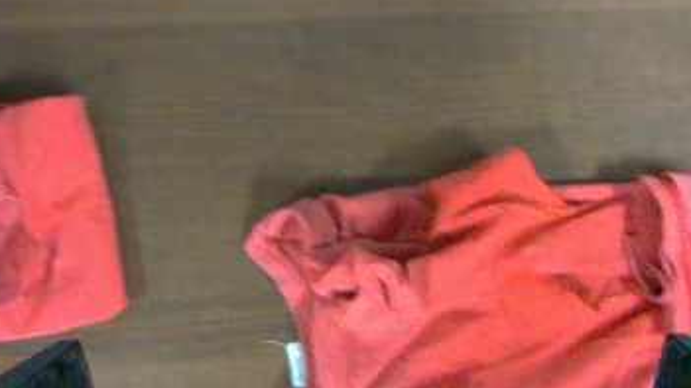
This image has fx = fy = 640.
the cloth located at (489, 290) lateral offset from the gripper axis ... 3.1 in right.
fingers to the cloth located at (489, 290) forward along the gripper's pointing direction ... 11.9 in.
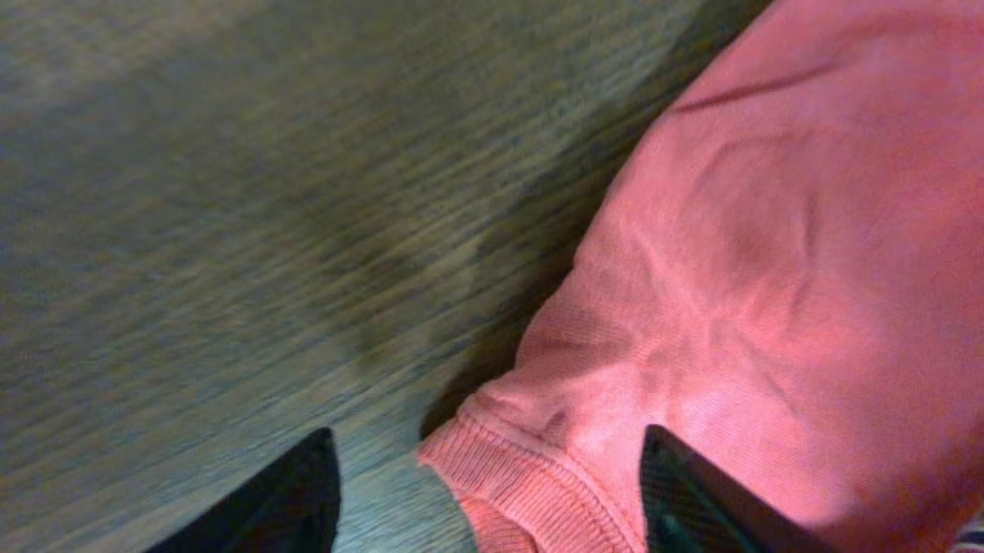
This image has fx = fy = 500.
the cloth located at (760, 321) lateral offset from the gripper axis ... 2.6 in right.
fingers to the cloth located at (760, 321) forward along the gripper's pointing direction ... 1.3 in.
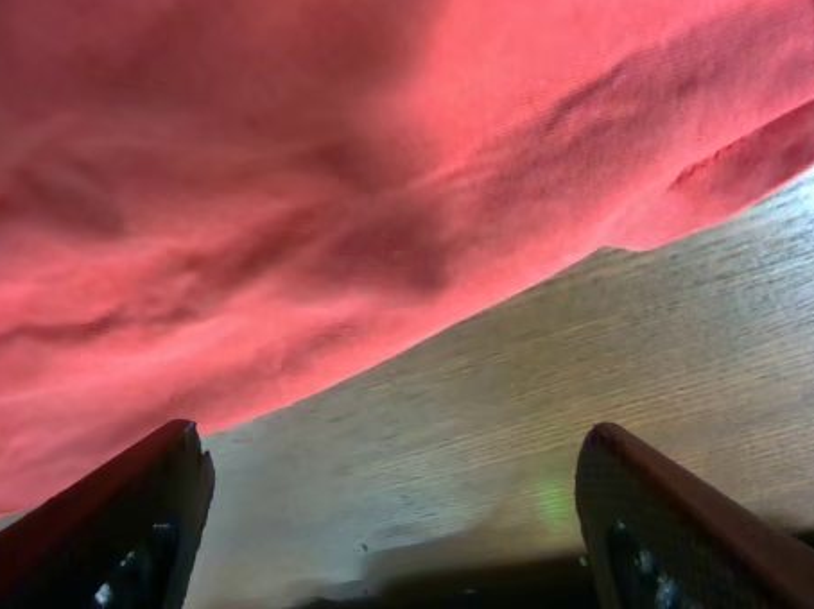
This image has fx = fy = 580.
the cloth located at (199, 172) lateral offset from the gripper axis ... 1.9 in left.
fingers to the cloth located at (199, 172) forward along the gripper's pointing direction ... 2.7 in.
